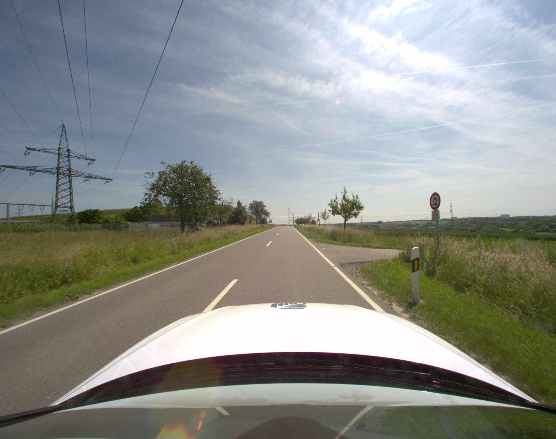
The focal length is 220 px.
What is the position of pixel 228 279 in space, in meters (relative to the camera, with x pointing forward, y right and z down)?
(5.95, -1.34, 1.63)

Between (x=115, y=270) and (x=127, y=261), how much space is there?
1.10m

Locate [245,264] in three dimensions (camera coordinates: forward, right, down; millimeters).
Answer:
(7979, -1180, 1637)

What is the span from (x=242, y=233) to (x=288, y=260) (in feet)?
70.9

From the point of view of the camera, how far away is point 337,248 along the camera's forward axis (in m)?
12.8

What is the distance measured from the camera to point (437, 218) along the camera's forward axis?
7.17 metres

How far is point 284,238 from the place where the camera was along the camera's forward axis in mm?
20481

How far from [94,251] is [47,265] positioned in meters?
1.66

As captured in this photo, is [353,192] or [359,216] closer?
[353,192]

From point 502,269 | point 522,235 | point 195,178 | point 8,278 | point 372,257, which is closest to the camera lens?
point 502,269

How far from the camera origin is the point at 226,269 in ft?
24.0

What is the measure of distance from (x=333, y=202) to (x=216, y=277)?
17.3 m

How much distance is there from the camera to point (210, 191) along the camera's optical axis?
63.7 ft

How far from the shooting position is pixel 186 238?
46.7ft

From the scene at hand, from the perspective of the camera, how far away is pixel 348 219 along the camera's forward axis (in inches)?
826

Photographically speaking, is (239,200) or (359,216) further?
(239,200)

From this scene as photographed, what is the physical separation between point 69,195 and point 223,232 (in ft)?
160

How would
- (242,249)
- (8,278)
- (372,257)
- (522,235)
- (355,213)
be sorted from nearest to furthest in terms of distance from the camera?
(8,278), (372,257), (242,249), (355,213), (522,235)

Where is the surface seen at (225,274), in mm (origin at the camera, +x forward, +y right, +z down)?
(6624, -1580, 1650)

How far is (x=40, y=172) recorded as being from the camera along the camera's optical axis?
46449 millimetres

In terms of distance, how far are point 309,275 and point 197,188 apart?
1339 centimetres

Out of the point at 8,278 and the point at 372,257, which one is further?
the point at 372,257

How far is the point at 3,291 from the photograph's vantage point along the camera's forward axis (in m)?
5.30
